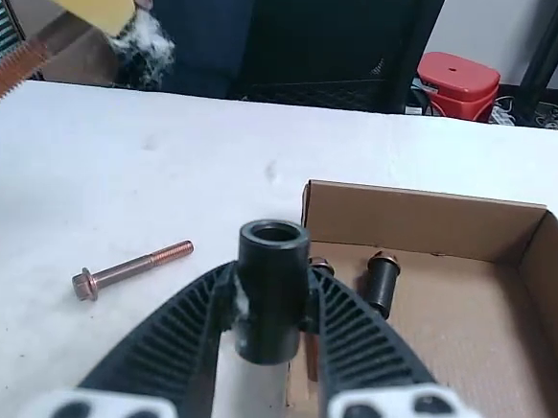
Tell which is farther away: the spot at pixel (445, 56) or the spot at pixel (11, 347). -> The spot at pixel (445, 56).
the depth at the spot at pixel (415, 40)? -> 56.8 centimeters.
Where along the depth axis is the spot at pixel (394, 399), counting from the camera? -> 7.8 centimeters.
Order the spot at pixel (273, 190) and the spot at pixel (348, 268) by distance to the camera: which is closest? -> The spot at pixel (348, 268).
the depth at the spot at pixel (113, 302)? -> 25.3 centimeters.
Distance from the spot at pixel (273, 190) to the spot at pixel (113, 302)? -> 14.1 centimeters.
